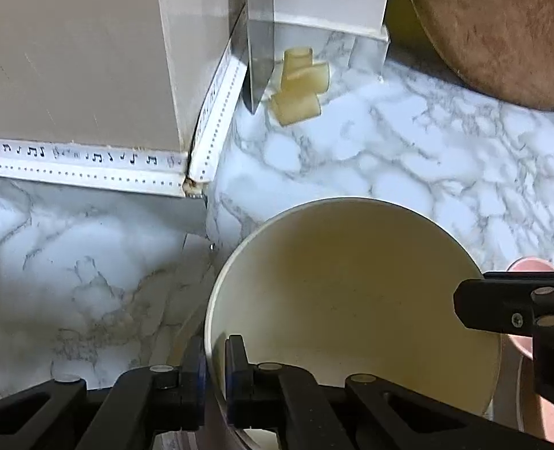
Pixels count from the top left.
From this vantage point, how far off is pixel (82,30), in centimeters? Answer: The distance between the lens and pixel (82,30) is 19.9 cm.
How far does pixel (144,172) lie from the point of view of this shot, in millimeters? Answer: Pixel (144,172) appears at a camera distance of 287 mm.
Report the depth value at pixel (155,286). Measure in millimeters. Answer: From where the picture was taken, pixel (155,286) is about 302 mm away.
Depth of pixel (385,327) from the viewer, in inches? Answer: From the lens, pixel (385,327) is about 7.2 in away.
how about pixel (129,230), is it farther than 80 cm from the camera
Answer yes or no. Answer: no
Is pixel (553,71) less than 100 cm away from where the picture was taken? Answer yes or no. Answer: yes
